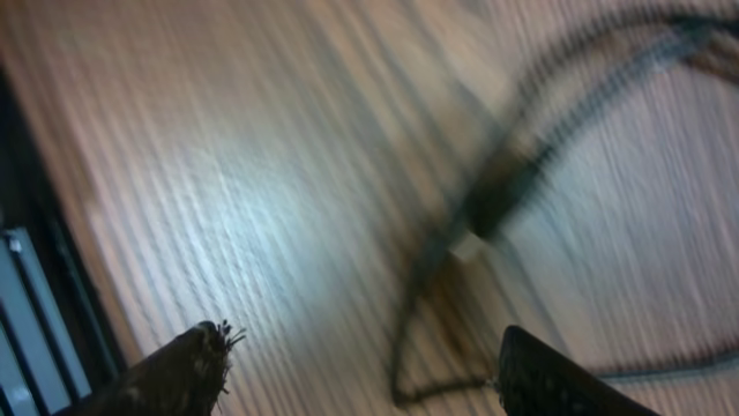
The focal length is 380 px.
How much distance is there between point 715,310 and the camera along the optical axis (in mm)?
131

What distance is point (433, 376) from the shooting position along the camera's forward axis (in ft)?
0.502

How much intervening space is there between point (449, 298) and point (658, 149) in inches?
3.57

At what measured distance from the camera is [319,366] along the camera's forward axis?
0.531 feet

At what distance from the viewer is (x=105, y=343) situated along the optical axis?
0.175 meters

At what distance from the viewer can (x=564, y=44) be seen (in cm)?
13.0

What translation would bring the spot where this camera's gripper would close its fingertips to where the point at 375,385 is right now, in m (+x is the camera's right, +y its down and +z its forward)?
(0.004, 0.041, 0.063)

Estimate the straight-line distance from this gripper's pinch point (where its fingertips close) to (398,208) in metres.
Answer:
0.064

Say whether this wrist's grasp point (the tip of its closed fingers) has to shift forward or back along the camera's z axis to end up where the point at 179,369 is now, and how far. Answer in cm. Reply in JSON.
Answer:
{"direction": "back", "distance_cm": 2.5}

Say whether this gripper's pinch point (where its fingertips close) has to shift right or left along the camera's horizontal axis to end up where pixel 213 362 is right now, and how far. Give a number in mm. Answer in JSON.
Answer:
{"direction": "left", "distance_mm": 35}

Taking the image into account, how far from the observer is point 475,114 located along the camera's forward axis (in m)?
0.138

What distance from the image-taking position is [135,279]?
0.174 m

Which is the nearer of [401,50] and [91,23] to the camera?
[401,50]

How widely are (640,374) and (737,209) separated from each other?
0.067 metres

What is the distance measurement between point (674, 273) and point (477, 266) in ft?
0.224

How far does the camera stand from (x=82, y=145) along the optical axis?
0.561 ft

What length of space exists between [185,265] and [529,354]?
147 mm

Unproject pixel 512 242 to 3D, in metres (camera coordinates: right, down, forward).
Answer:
(0.055, 0.014, 0.141)

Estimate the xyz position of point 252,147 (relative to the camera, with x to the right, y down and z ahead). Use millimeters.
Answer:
(-47, -24, 156)

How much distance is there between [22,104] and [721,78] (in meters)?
0.282

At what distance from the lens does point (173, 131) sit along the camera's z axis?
0.162m

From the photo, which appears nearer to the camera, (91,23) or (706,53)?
(706,53)

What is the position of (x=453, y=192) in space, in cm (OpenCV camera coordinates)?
(3.3, -0.5, 14.3)

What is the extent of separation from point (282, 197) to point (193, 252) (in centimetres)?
5.0
